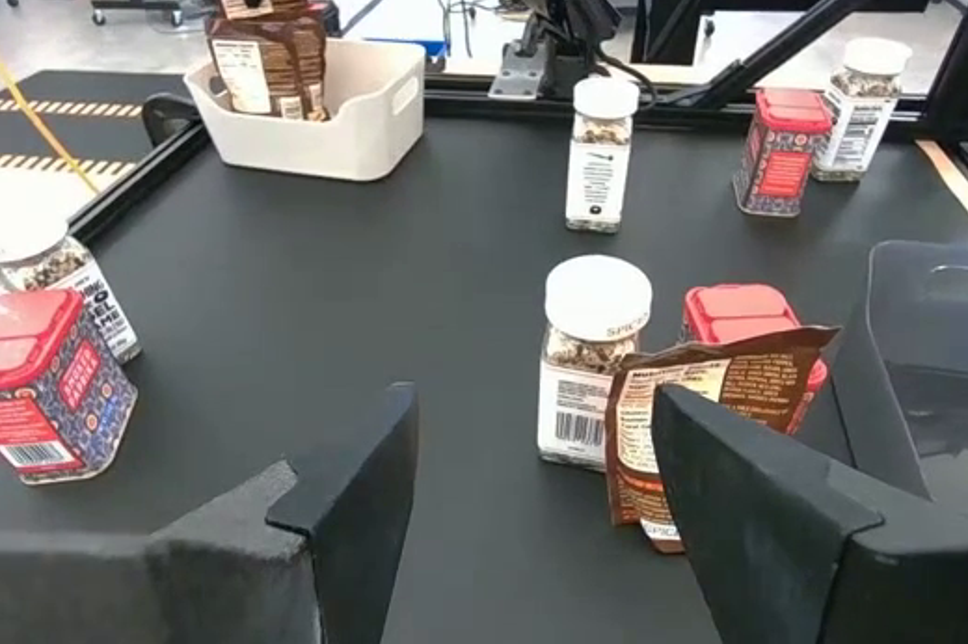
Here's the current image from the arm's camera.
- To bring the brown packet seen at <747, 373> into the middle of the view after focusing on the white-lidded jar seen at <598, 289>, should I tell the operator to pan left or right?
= right
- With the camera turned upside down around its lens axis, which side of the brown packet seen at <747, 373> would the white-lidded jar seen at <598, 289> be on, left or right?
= right
